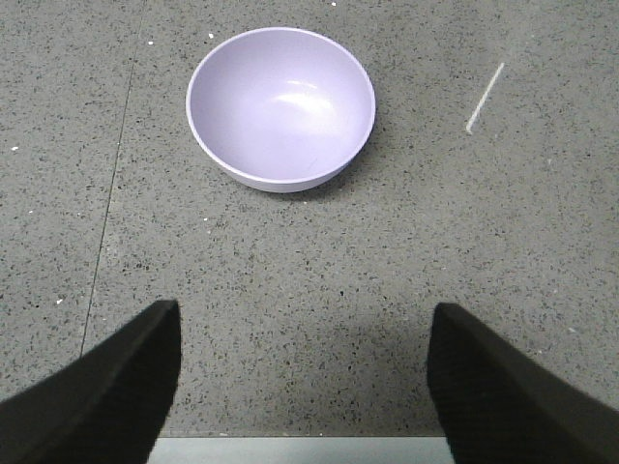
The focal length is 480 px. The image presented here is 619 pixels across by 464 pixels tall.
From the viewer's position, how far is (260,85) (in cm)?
38.4

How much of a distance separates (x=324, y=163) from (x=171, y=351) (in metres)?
0.272

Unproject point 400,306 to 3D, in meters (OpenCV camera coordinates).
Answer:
(0.065, 0.065, 0.344)

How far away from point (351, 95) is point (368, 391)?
213 mm

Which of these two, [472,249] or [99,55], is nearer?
[472,249]

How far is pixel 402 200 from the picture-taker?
0.378 m

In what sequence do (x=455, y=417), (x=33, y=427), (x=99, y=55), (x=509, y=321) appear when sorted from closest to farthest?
(x=33, y=427), (x=455, y=417), (x=509, y=321), (x=99, y=55)

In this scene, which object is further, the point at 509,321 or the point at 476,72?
the point at 476,72

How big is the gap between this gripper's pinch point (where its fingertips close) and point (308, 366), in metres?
0.216

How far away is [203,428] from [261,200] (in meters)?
0.163

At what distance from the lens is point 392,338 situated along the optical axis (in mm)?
335

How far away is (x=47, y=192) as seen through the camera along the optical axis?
0.366m

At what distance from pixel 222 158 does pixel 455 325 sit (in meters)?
0.267

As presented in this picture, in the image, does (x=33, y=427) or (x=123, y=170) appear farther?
(x=123, y=170)

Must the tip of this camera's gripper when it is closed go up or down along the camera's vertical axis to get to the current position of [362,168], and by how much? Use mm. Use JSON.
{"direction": "up", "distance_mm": 68}

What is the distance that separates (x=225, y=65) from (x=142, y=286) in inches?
6.85

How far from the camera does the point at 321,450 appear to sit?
0.306 m

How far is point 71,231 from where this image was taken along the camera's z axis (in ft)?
1.163

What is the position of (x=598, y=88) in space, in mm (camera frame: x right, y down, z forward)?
(257, -114, 435)

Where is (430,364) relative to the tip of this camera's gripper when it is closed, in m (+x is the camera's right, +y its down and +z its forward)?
(0.030, 0.007, 0.001)

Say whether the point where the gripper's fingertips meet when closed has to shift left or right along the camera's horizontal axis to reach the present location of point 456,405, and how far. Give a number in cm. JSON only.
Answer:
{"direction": "right", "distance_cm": 3.1}

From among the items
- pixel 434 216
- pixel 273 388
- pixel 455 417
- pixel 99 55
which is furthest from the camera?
pixel 99 55

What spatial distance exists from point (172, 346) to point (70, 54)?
0.395 m

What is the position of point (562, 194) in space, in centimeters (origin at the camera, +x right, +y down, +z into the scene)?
(20.1, -1.7, 38.8)

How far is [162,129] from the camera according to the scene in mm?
393

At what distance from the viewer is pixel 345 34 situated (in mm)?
443

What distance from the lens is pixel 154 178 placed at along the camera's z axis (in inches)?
14.75
